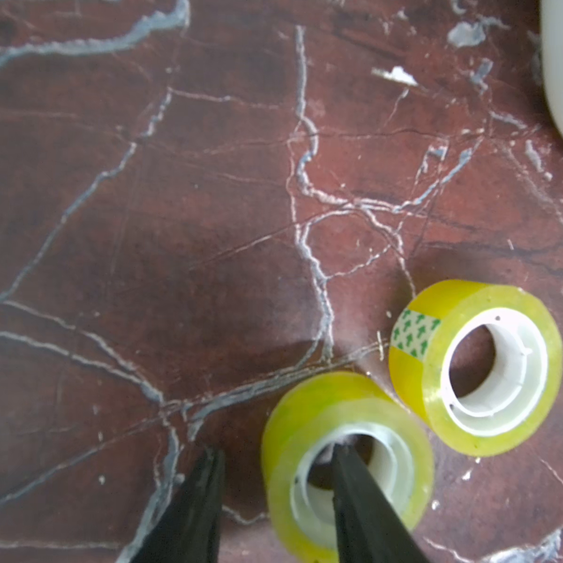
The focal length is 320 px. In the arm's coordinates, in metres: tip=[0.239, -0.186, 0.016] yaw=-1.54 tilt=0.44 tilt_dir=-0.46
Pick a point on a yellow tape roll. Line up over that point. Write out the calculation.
Yellow tape roll: pixel (483, 423)
Going straight down, the gripper lands at: (277, 458)
Offset right in the picture ~ 0.060 m
Offset up in the picture ~ 0.009 m
Picture right, in the arm's axes = (cos(yaw), sin(yaw)) = (cos(-1.54), sin(-1.54)) = (0.031, -1.000)
Picture up, in the arm's axes = (-sin(yaw), cos(yaw)) = (1.000, 0.031)
Move = offset right * picture right + offset up * picture up = 0.060 * (0.031, -1.000) + 0.009 * (1.000, 0.031) = (0.011, -0.060) m
Goal = tip + move = (0.239, -0.186) + (0.011, -0.060) = (0.250, -0.246) m
Distance to move = sqrt(0.011**2 + (-0.060)**2) = 0.061 m
Lined up before the move (within 0.02 m)? 0.061 >= 0.02, so no
